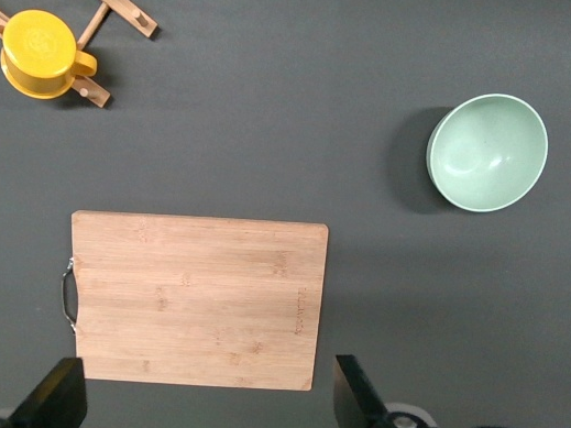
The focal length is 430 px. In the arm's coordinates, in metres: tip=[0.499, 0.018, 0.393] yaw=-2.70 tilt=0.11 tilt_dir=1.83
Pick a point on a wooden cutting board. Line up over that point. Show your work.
Wooden cutting board: pixel (191, 300)
Spot straight below the gripper: (235, 211)
Error right in the picture: about -0.061 m
Error up in the picture: about -0.117 m
Picture right, in the arm's axes = (cos(yaw), sin(yaw)) = (cos(-2.70), sin(-2.70)) = (-0.904, -0.427)
Picture up, in the arm's axes = (-sin(yaw), cos(yaw)) = (0.427, -0.904)
Move = error right * picture right + error up * picture up = -0.061 * (-0.904, -0.427) + (-0.117) * (0.427, -0.904) = (0.005, 0.132) m
Goal = tip + move = (0.499, 0.018) + (0.005, 0.132) = (0.504, 0.150) m
Distance to move = sqrt(0.005^2 + 0.132^2) = 0.132 m
Lined up before moving (within 0.02 m)? 0.132 >= 0.02, so no
